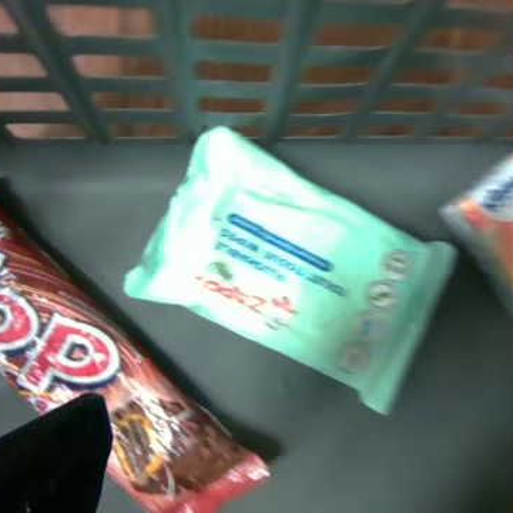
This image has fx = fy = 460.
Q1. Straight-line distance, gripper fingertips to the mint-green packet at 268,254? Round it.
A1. 11 cm

